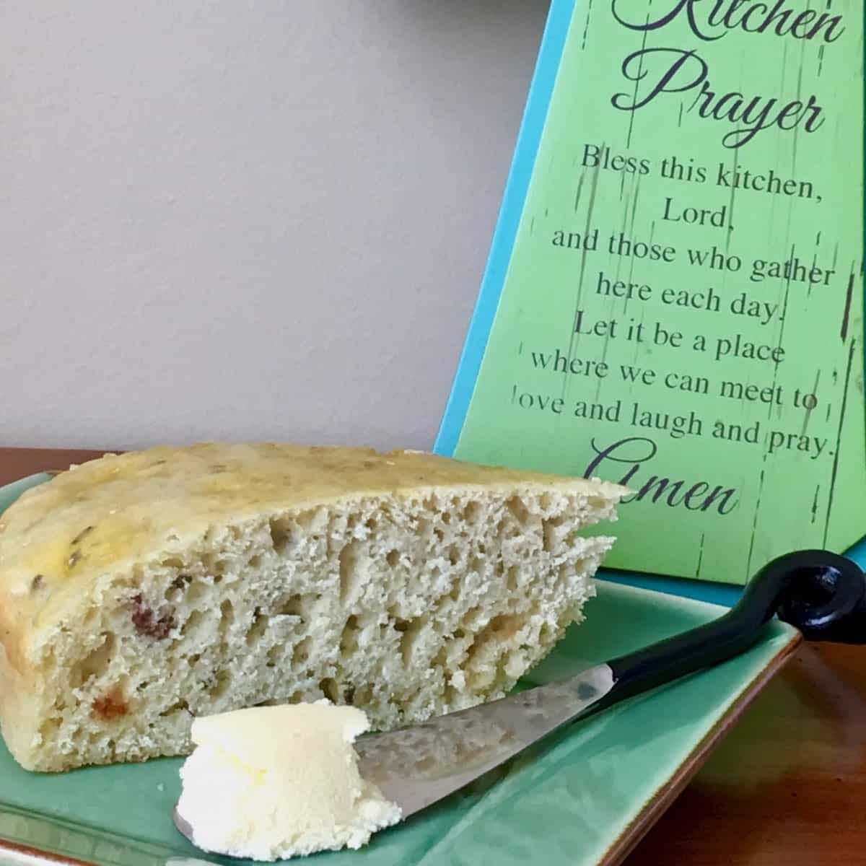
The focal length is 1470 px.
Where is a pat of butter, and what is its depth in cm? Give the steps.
Pixel: (280, 782)
Edge pixels: (182, 782), (397, 806)
Span in pixels = sqrt((397 - 182)^2 + (806 - 782)^2) = 216 px
True span ≈ 3.5 cm
Depth = focal length * true span / span in pixels = 1470 * 3.5 / 216 = 23.8 cm
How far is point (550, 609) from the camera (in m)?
0.290
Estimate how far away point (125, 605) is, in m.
0.255
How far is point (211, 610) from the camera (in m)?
0.263
